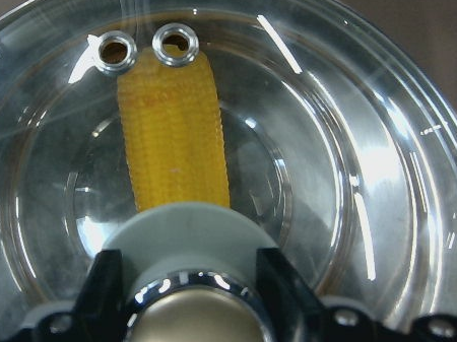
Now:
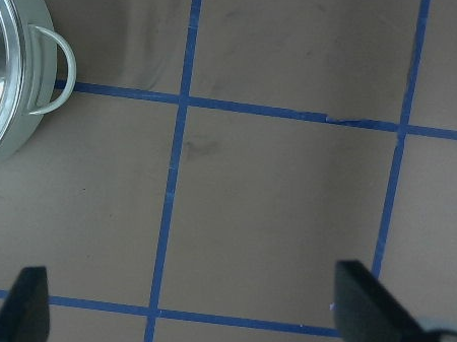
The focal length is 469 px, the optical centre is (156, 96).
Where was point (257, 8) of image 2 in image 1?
out of view
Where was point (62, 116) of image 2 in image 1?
hidden
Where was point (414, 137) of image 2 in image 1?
out of view
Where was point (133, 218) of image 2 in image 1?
out of view
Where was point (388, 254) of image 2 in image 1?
out of view
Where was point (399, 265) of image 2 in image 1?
out of view
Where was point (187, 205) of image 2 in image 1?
out of view
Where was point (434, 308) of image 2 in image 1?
out of view
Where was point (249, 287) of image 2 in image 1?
out of view
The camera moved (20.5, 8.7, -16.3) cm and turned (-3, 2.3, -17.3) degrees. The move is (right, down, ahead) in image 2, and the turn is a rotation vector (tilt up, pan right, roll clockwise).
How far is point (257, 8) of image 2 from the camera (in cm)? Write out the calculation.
In image 1: out of view, so can't triangulate
Estimated depth ≈ 48.5 cm
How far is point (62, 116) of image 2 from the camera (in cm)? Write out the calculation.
In image 1: hidden, so can't triangulate
Estimated depth ≈ 49.3 cm
